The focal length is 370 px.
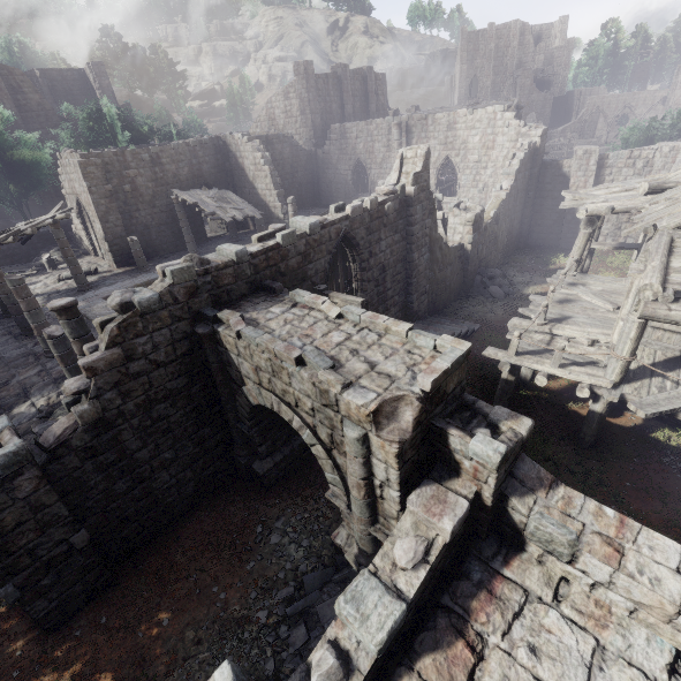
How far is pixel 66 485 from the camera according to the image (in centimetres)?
728

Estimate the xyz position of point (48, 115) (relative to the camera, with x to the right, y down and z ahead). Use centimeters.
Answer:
(-2864, -2211, 3627)

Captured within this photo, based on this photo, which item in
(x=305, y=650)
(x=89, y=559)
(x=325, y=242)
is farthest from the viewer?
(x=325, y=242)

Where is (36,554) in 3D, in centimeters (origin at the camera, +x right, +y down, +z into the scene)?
(-556, 391, 686)

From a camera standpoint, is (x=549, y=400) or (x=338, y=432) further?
(x=549, y=400)

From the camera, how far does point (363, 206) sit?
12.0 m

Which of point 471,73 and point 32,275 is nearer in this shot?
point 32,275

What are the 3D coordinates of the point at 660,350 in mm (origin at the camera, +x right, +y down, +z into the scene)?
(8822, 281, 10052)

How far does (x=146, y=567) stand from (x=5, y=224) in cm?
4191

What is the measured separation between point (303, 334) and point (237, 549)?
5470mm

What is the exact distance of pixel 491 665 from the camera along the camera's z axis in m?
4.90

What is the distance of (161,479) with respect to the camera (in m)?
8.89

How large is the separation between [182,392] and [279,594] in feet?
15.8

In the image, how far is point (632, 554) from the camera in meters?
5.01

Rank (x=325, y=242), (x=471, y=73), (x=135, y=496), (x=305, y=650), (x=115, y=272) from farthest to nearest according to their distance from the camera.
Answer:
1. (x=471, y=73)
2. (x=115, y=272)
3. (x=325, y=242)
4. (x=135, y=496)
5. (x=305, y=650)

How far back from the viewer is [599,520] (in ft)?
17.7

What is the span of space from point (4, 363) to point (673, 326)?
22888 millimetres

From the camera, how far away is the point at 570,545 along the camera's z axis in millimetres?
5259

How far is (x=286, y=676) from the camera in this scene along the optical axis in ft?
21.5

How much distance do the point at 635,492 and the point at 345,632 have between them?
8.15 m

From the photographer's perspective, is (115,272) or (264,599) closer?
(264,599)

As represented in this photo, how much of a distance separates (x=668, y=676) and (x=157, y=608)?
8.60 meters

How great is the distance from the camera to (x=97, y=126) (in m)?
32.9
